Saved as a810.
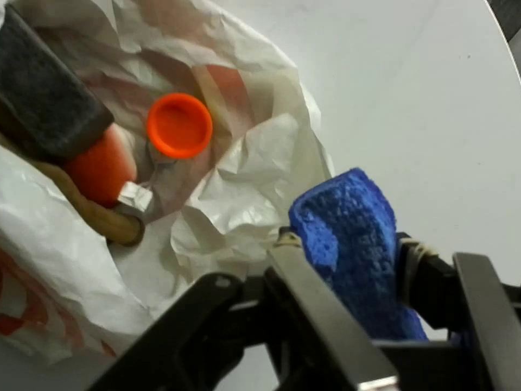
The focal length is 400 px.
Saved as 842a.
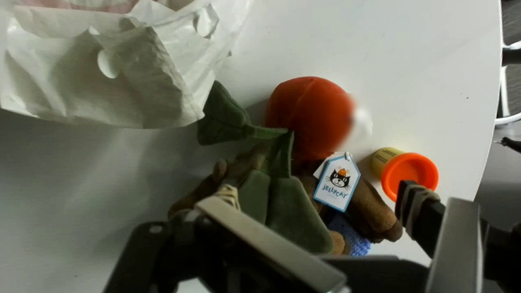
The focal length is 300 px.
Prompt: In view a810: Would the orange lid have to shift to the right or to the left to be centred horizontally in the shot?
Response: right

